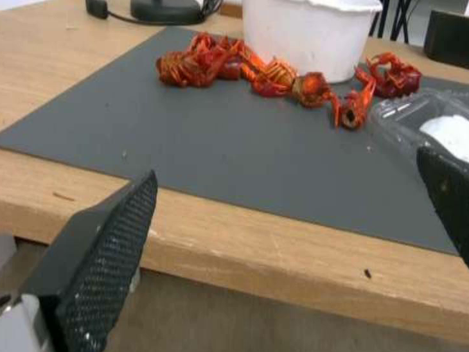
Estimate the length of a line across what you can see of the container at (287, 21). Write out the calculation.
Actual size ≈ 18.0 cm
Edges: (243, 10), (365, 42)
Size in pixels = √((365 - 243)² + (42 - 10)²) = 126 px
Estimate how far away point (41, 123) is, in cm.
29.0
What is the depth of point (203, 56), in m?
0.41
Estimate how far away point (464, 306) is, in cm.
19.6
